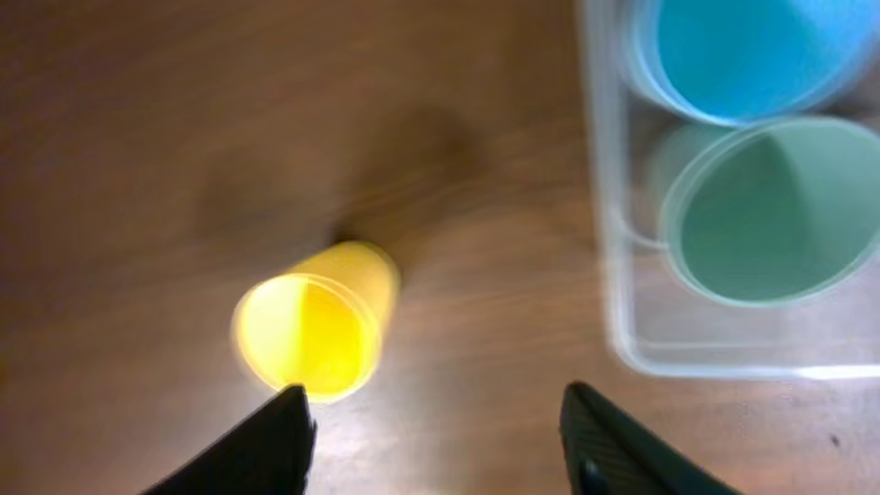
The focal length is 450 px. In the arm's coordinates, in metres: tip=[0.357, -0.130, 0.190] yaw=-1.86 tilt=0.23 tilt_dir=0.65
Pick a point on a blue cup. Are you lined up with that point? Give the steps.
Blue cup: pixel (767, 74)
Where the gripper would land: (501, 205)
Error right in the image ≈ 0.113 m
Error up in the image ≈ 0.074 m
Image right, in the arm's axes = (cos(yaw), sin(yaw)) = (cos(-1.86), sin(-1.86)) = (-0.285, -0.958)
Image up, in the arm's axes = (-sin(yaw), cos(yaw)) = (0.958, -0.285)
Move = error right * image right + error up * image up = 0.113 * (-0.285, -0.958) + 0.074 * (0.958, -0.285) = (0.039, -0.129) m
Target = tip + move = (0.357, -0.130) + (0.039, -0.129) = (0.396, -0.259) m
Length of the move = sqrt(0.039^2 + (-0.129)^2) = 0.135 m
Lined up (within 0.02 m)? 0.135 >= 0.02, so no
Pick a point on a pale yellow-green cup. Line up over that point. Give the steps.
Pale yellow-green cup: pixel (312, 315)
Where the gripper would land: (501, 205)
Error right in the image ≈ -0.116 m
Error up in the image ≈ -0.072 m
Image right, in the arm's axes = (cos(yaw), sin(yaw)) = (cos(-1.86), sin(-1.86)) = (-0.285, -0.958)
Image up, in the arm's axes = (-sin(yaw), cos(yaw)) = (0.958, -0.285)
Move = error right * image right + error up * image up = -0.116 * (-0.285, -0.958) + (-0.072) * (0.958, -0.285) = (-0.036, 0.132) m
Target = tip + move = (0.357, -0.130) + (-0.036, 0.132) = (0.321, 0.002) m
Length of the move = sqrt((-0.036)^2 + 0.132^2) = 0.137 m
Lined up before moving (within 0.02 m)? 0.137 >= 0.02, so no
